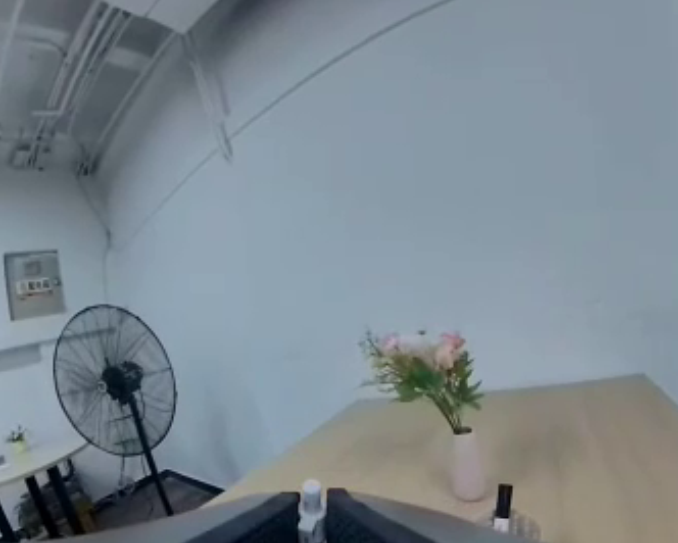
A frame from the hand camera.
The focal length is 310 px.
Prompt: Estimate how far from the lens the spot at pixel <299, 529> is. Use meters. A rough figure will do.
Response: 0.08 meters

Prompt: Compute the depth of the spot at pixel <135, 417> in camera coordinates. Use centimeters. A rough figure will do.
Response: 122 centimeters

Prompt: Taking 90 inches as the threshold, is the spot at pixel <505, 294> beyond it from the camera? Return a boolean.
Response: False

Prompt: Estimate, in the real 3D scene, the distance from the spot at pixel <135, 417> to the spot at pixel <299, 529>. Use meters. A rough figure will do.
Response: 1.62 meters

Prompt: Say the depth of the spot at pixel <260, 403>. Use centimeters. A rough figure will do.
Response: 146 centimeters

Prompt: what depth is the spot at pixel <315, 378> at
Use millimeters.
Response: 1285 millimeters

